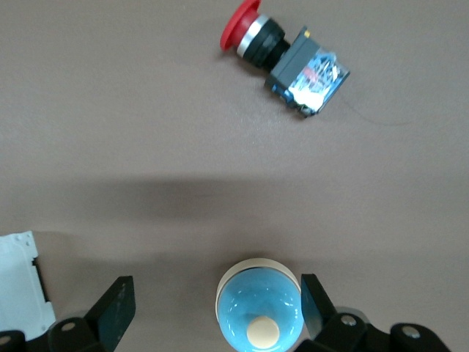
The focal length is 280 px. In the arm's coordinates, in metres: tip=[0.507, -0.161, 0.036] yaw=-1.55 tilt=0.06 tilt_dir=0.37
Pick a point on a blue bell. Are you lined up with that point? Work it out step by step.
Blue bell: at (258, 312)
Where the gripper would land: (222, 254)
Gap right in the image ≈ 0.023 m
Gap up in the image ≈ -0.024 m
Image right, in the arm's axes = (cos(yaw), sin(yaw)) = (cos(-1.55), sin(-1.55)) = (0.021, -1.000)
Image up, in the arm's axes = (-sin(yaw), cos(yaw)) = (1.000, 0.021)
Move = gap right × image right + gap up × image up = 0.023 × (0.021, -1.000) + (-0.024) × (1.000, 0.021) = (-0.024, -0.024) m
Goal = tip + move = (0.507, -0.161) + (-0.024, -0.024) = (0.483, -0.185) m
Length of the move = √((-0.024)² + (-0.024)²) = 0.034 m
Lined up (within 0.02 m)? 0.034 ≥ 0.02, so no
